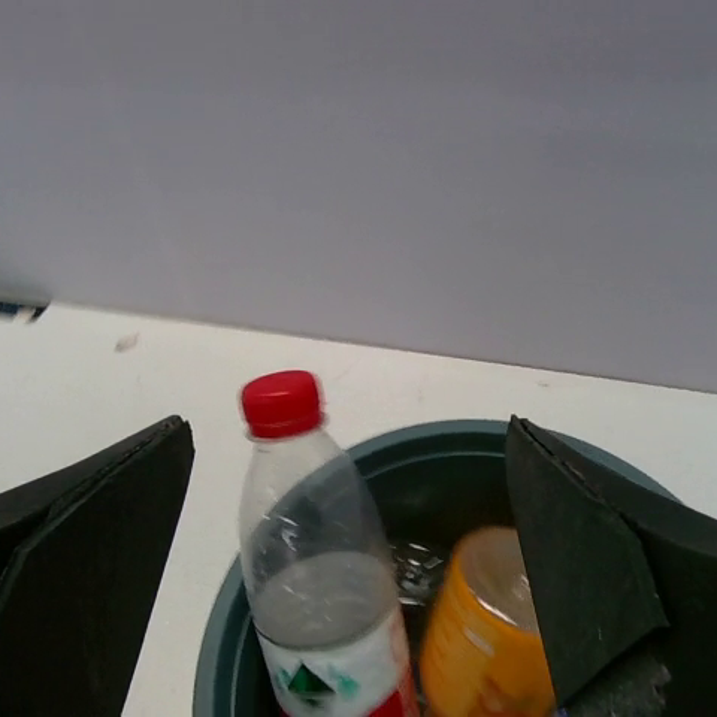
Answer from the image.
Query: Please say distance from gripper finger tip until the bin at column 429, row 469.
[A] 0.19 meters
[B] 0.10 meters
Result: [A]
